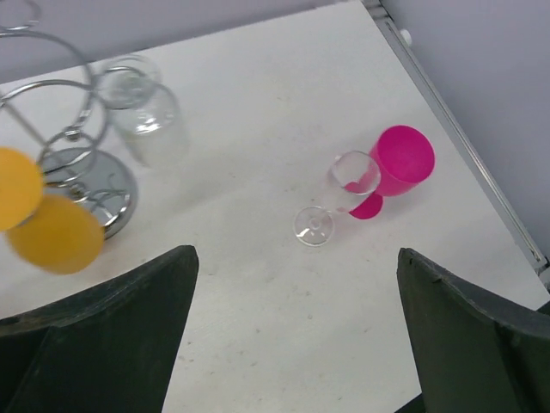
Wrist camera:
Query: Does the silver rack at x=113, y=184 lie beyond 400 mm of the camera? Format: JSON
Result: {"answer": true}
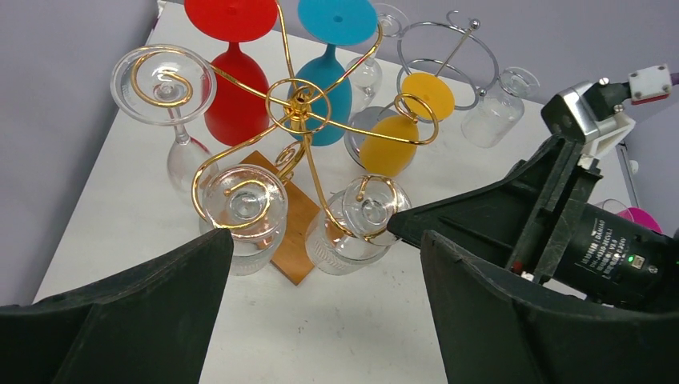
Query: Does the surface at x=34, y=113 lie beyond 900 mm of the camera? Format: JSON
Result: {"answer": false}
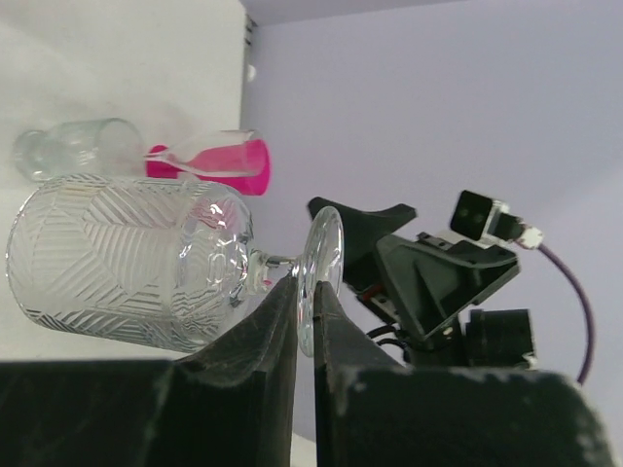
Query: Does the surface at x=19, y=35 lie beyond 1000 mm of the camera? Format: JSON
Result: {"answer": false}
